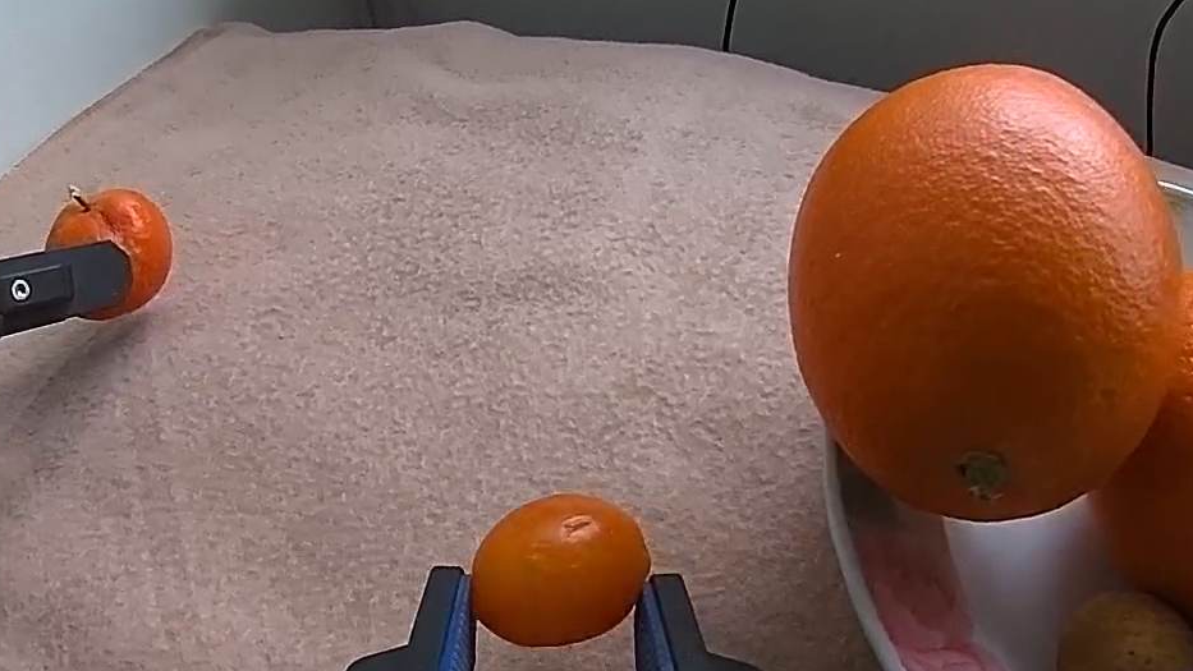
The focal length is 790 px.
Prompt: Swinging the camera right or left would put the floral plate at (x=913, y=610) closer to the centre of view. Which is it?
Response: right

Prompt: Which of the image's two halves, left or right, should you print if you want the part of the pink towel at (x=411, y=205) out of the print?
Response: right

